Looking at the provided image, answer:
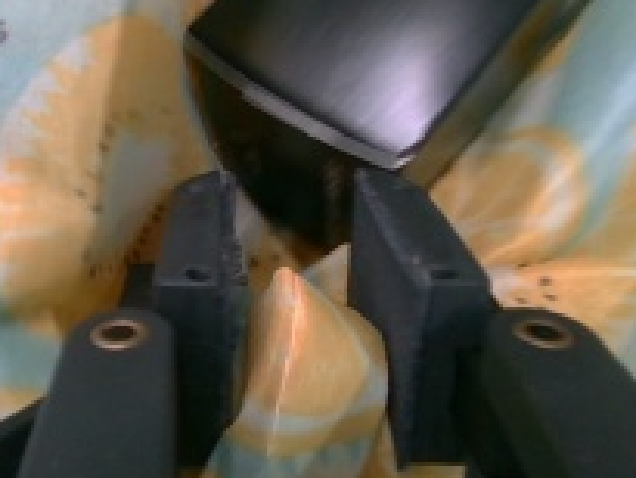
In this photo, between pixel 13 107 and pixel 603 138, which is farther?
pixel 603 138

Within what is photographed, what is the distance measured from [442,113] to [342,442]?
5.8cm

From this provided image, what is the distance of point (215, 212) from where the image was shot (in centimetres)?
9.1

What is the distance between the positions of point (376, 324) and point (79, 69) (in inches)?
1.99

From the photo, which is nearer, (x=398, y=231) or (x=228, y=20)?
(x=398, y=231)

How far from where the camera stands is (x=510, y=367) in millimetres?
69

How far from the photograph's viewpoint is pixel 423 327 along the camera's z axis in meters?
0.08

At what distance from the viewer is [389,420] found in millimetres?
87

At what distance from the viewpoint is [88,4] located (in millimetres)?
86

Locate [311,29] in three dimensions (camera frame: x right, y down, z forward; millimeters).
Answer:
(-1, -38, 122)

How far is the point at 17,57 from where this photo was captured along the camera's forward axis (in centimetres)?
8.0

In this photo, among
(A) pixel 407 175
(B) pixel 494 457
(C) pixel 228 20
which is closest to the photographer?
(B) pixel 494 457

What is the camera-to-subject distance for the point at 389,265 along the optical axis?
0.09 meters

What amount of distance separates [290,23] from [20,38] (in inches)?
2.16

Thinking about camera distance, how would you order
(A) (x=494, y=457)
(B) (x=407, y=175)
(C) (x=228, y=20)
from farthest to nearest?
(C) (x=228, y=20), (B) (x=407, y=175), (A) (x=494, y=457)

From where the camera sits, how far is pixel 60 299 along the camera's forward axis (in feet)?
0.27

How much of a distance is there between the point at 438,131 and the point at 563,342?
0.153 ft

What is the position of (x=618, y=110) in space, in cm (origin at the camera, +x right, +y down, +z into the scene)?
(5.2, -2.3, 12.3)

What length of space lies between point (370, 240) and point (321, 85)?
0.04 m

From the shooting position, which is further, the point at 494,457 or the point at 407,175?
the point at 407,175

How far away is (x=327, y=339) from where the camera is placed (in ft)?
0.26

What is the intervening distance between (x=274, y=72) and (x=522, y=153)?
0.156 ft

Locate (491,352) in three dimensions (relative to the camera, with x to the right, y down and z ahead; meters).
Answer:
(0.017, 0.011, 0.073)
